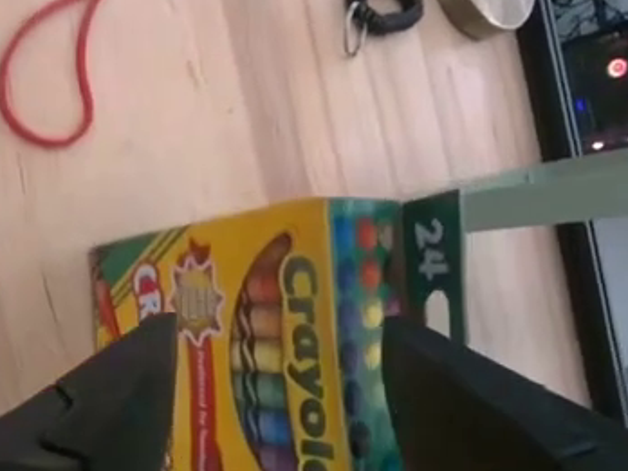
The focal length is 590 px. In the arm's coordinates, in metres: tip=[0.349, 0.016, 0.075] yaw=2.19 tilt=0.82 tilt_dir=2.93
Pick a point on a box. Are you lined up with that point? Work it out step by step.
Box: pixel (266, 277)
Where the gripper would land if it went straight down: (85, 331)
Offset right in the picture ≈ 0.005 m
Offset up in the picture ≈ 0.012 m
Picture right, in the arm's axes = (cos(yaw), sin(yaw)) = (cos(2.19), sin(2.19)) = (-0.580, 0.814)
Picture up, in the arm's axes = (-sin(yaw), cos(yaw)) = (-0.814, -0.580)
Move = offset right × picture right + offset up × picture up = 0.005 × (-0.580, 0.814) + 0.012 × (-0.814, -0.580) = (-0.013, -0.003) m
New position = tip + move = (0.349, 0.016) + (-0.013, -0.003) = (0.336, 0.013) m
Length of the move = √((-0.013)² + (-0.003)²) = 0.013 m
Lined up (within 0.02 m)? 0.013 < 0.02, so yes
